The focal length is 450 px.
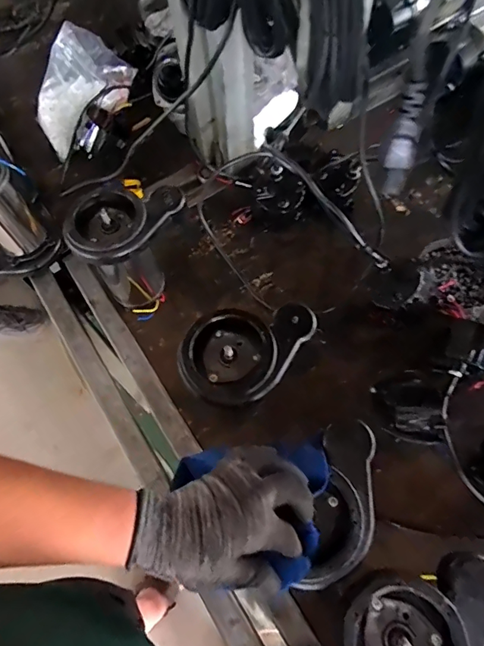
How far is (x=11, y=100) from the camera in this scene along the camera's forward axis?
3.198 ft

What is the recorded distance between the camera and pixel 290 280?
0.81 m

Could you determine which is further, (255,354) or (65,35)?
(65,35)

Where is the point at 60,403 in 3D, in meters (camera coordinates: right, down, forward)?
(-0.739, 0.325, 1.823)

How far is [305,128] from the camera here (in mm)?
898

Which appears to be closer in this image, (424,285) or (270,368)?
(270,368)

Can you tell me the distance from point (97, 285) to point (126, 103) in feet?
1.35

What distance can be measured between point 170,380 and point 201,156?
1.398ft

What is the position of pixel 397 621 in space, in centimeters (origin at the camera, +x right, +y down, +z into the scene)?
(14.5, 27.9, 41.9)

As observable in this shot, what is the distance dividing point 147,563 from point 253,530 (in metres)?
0.09

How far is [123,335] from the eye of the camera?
752 mm

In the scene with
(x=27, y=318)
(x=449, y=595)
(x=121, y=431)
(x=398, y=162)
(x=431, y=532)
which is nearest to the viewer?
(x=398, y=162)

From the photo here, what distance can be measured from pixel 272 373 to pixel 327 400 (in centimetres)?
19.0

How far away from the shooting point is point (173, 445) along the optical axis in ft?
2.17

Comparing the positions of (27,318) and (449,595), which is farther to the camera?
(27,318)

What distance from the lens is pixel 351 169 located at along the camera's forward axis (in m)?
0.79

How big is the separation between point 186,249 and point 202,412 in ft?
0.98

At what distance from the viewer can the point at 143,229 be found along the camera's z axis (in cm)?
61.0

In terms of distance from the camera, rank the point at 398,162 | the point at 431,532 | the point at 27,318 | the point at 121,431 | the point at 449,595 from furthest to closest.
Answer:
the point at 27,318 > the point at 121,431 > the point at 431,532 > the point at 449,595 > the point at 398,162

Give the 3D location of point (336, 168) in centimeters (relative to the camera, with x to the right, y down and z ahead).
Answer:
(16.5, -27.0, 78.4)

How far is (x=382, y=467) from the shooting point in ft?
2.07

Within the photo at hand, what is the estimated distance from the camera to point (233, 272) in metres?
0.79

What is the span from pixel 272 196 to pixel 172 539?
1.879 feet
